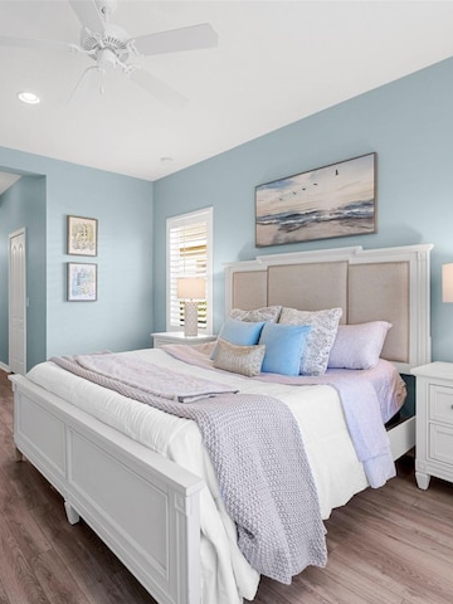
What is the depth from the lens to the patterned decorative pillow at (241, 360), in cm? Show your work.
Edge pixels: (213, 350), (262, 361)
Real size parallel to the image plane ≈ 33.3 cm
Size in pixels = √((262 − 213)² + (361 − 350)²) = 50 px
Focal length ≈ 400 px
Depth = focal length × real size ÷ size in pixels = 400 × 33.3 ÷ 50 = 266.4 cm
